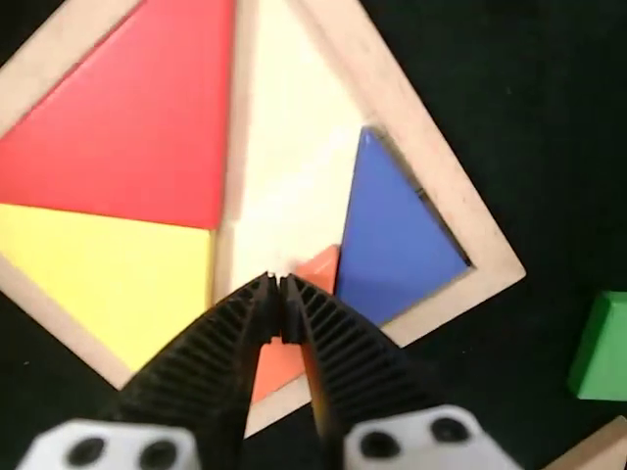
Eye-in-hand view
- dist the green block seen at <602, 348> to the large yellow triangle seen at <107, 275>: 14.5 cm
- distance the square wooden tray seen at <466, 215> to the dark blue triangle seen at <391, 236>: 2.1 cm
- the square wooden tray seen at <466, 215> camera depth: 11.9 cm
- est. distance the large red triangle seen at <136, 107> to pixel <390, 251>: 7.3 cm
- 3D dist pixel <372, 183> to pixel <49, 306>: 9.7 cm
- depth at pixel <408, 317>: 13.0 cm
